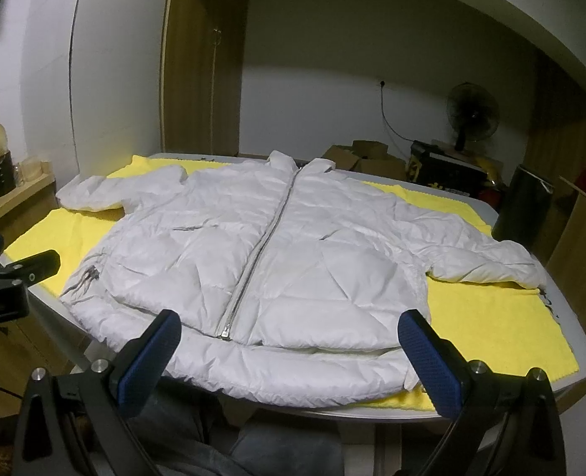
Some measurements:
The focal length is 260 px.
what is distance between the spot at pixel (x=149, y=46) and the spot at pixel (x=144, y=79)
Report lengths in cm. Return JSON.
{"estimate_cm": 15.9}
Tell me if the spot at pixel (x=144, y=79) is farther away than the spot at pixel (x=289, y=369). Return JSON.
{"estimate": true}
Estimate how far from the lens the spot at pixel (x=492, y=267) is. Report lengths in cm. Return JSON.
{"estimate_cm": 39.3}
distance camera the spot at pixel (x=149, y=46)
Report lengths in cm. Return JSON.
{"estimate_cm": 74.7}
